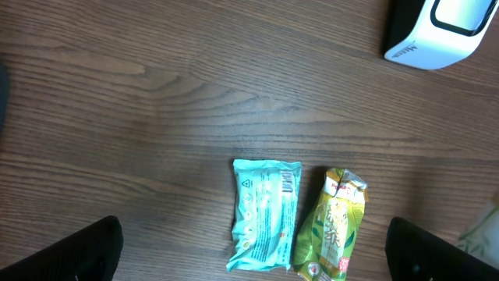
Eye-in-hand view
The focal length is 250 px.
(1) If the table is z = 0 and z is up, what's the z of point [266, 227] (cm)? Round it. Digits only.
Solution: 3
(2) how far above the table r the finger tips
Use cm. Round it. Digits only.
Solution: 21
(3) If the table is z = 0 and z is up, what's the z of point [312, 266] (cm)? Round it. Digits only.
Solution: 3
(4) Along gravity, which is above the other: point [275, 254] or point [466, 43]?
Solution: point [466, 43]
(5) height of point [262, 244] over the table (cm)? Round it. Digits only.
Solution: 3
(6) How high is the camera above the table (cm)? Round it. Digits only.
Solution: 30
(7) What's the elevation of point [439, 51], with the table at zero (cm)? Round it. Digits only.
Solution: 5
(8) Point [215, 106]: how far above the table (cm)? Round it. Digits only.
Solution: 0
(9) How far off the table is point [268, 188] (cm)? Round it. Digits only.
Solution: 3
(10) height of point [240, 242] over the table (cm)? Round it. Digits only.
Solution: 2
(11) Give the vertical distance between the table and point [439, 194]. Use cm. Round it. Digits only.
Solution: 0
